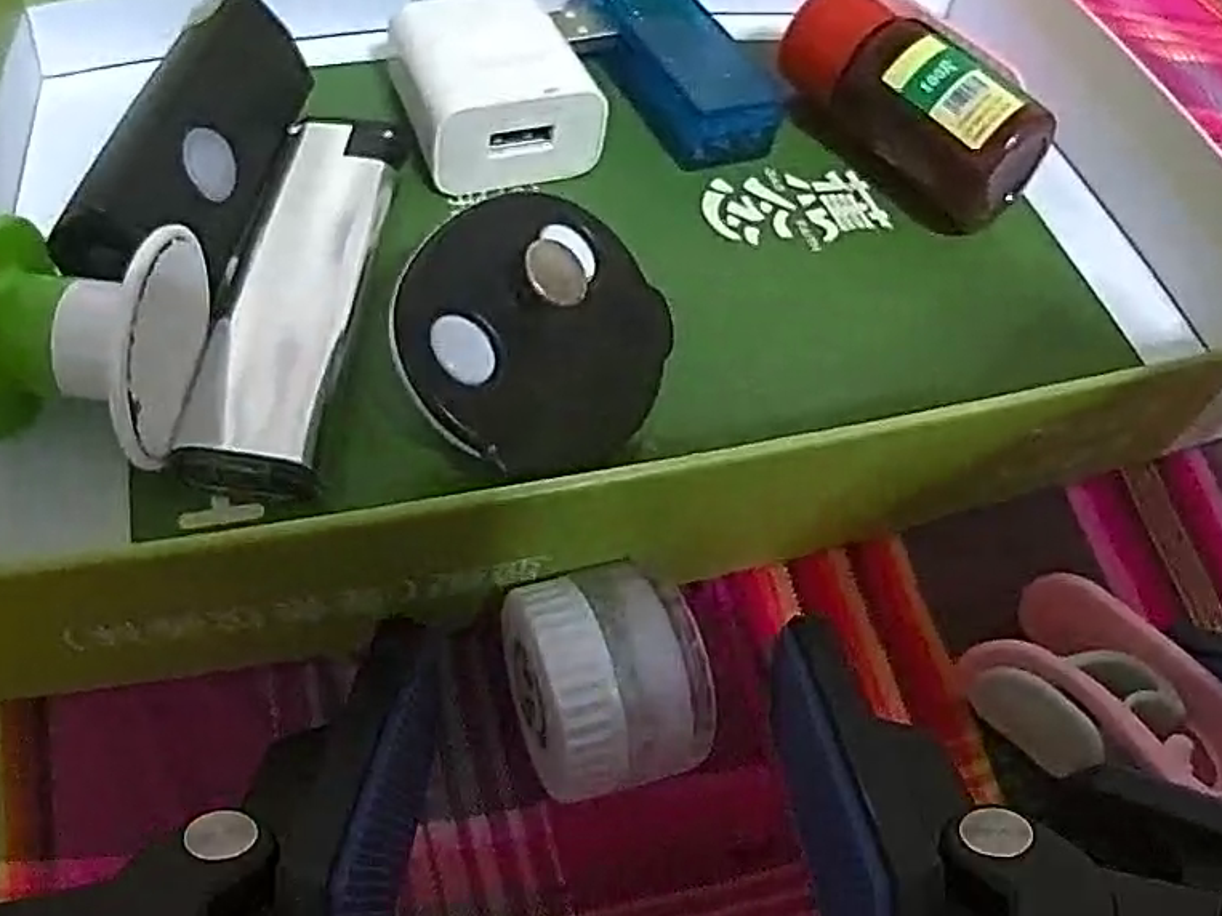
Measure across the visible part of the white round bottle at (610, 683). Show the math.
Actual size: about 2.6 cm
Edges: (583, 573), (636, 786)
Size in pixels = sqrt((636 - 583)^2 + (786 - 573)^2) = 219 px
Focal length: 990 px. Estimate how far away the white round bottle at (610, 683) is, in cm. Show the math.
Depth = focal length * actual size / size in pixels = 990 * 2.6 / 219 = 11.8 cm
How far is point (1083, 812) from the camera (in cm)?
11.0
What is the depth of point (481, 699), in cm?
12.5
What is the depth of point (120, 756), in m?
0.111
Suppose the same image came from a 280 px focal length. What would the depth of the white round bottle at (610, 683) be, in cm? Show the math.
Depth = focal length * actual size / size in pixels = 280 * 2.6 / 219 = 3.3 cm
